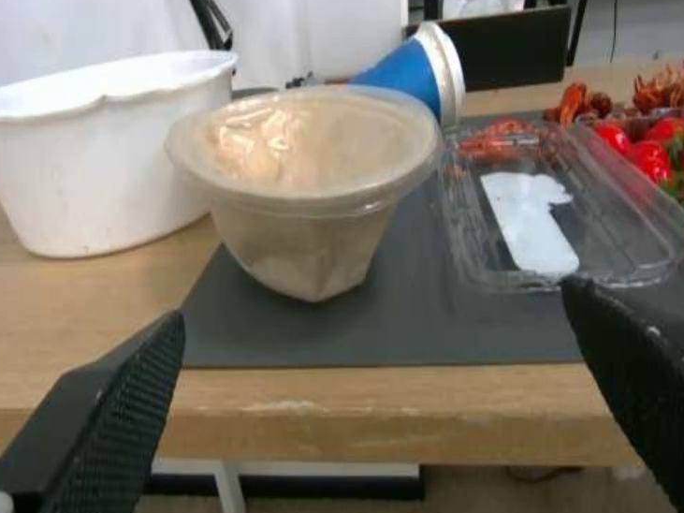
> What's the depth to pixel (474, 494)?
Roughly 110.2 centimetres from the viewpoint.
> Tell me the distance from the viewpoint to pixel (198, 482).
Its depth is about 118.5 centimetres.
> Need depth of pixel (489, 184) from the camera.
Around 34.0 centimetres.
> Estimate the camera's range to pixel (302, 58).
About 78.6 centimetres.
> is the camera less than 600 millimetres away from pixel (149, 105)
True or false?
true
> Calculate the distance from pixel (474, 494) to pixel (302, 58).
My estimate is 84.9 centimetres.
